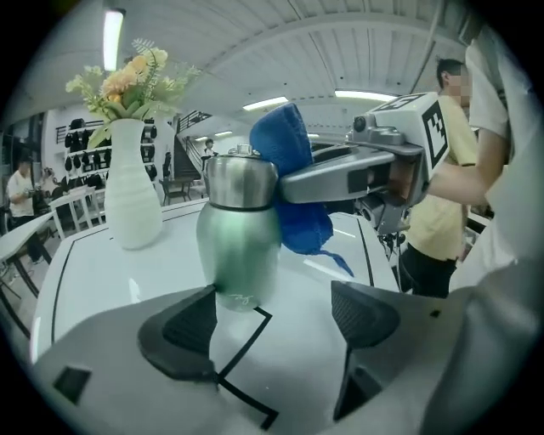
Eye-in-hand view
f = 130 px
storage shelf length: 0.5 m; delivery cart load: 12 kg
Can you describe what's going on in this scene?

A gripper holds a blue cloth against a green bottle with a silver top, while the dark-tipped jaws of another gripper are open in the foreground. A white vase of flowers stands nearby on the table. People and furniture are visible in the large room behind.

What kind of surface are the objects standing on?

A white tabletop with black lines

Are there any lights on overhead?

Yes, several are lit.

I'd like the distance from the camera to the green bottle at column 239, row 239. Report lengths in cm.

It's 7.7 cm away.

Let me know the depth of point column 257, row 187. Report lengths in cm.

It's roughly 7.6 cm from the lens.

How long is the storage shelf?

0.5 m

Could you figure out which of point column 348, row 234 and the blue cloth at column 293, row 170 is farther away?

Farther: point column 348, row 234

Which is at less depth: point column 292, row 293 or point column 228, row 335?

Point column 228, row 335 sits closer.

